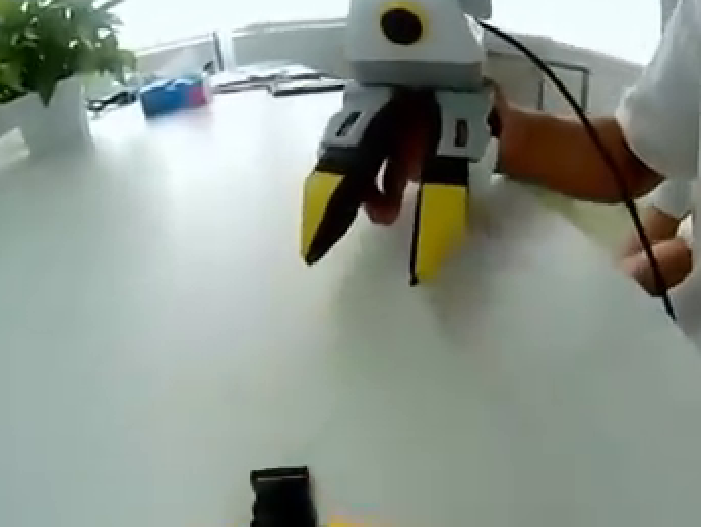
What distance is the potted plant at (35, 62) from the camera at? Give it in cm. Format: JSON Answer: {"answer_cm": 50.8}
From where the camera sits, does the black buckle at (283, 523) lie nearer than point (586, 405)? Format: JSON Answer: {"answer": true}
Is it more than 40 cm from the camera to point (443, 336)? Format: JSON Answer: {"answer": false}
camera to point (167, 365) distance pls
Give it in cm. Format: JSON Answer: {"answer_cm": 18.3}
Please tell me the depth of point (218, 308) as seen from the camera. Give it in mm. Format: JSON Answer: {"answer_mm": 220}
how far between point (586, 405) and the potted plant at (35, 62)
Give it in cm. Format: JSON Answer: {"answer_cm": 79.8}
